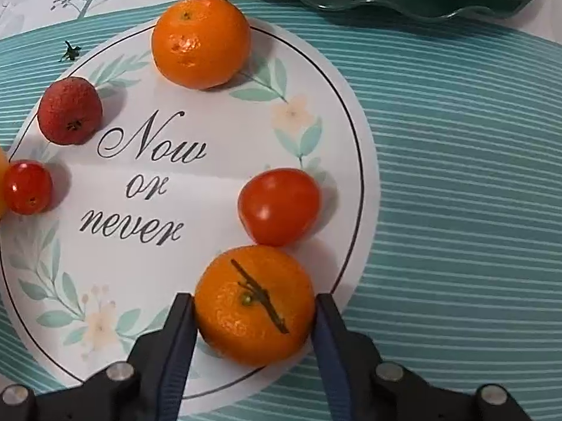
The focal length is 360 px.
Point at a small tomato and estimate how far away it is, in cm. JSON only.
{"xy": [279, 206], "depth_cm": 11.8}
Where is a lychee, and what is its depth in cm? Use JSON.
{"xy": [69, 110], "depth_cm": 14.8}
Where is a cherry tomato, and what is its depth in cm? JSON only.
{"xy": [28, 187], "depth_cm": 14.6}
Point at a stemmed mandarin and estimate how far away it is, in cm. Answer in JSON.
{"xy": [255, 305], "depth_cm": 9.9}
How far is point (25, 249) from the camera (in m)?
0.16
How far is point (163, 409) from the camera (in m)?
0.07
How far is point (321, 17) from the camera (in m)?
0.17
